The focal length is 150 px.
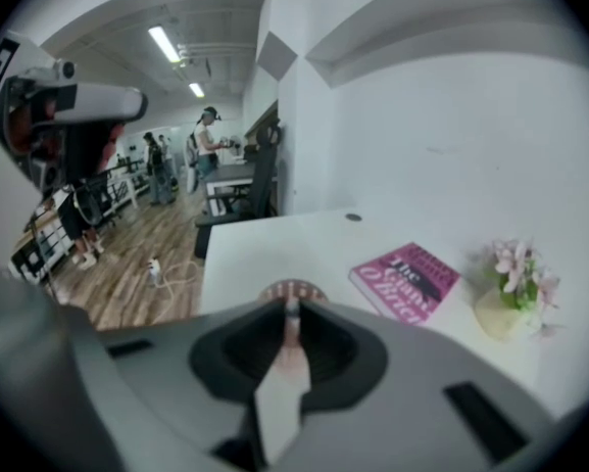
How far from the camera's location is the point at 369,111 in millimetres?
459

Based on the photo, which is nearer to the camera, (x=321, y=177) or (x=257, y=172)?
(x=321, y=177)

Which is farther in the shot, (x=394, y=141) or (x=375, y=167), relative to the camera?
(x=375, y=167)

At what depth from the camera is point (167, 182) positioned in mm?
2879

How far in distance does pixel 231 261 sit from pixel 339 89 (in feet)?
2.891

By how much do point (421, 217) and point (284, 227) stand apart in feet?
1.434

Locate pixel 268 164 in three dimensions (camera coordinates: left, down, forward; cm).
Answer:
(13.8, -38.3, 77.3)

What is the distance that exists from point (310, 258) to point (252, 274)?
145mm

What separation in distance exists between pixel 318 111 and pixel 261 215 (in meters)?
0.700

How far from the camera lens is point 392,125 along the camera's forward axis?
394mm

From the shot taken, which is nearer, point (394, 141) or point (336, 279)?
point (336, 279)

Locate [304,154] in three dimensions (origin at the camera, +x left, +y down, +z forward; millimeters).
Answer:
(-56, -429, 749)

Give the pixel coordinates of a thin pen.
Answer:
(292, 322)

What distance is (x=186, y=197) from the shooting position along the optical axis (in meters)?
3.195

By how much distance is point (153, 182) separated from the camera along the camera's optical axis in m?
2.611

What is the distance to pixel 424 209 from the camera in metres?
0.381

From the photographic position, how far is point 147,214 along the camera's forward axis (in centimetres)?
236.8

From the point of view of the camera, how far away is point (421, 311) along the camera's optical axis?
0.217 metres
